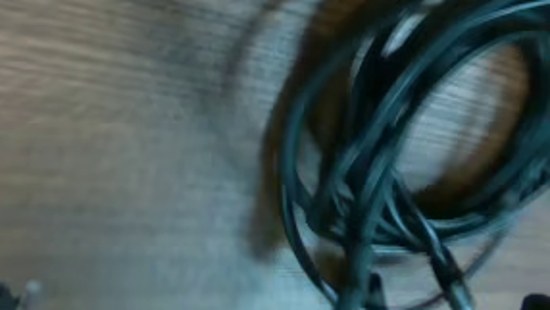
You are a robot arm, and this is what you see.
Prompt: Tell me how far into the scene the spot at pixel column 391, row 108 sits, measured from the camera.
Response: About 14.9cm

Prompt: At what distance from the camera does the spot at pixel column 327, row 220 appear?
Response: About 17.3cm

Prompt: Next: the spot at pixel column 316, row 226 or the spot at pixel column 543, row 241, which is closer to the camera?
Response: The spot at pixel column 316, row 226

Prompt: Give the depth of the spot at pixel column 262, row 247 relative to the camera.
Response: About 17.8cm

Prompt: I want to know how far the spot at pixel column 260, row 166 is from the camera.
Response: About 16.3cm

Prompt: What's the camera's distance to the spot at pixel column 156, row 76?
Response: About 13.6cm

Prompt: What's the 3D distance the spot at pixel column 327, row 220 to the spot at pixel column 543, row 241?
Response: About 12.1cm

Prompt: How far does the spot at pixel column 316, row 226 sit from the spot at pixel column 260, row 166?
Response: About 2.6cm

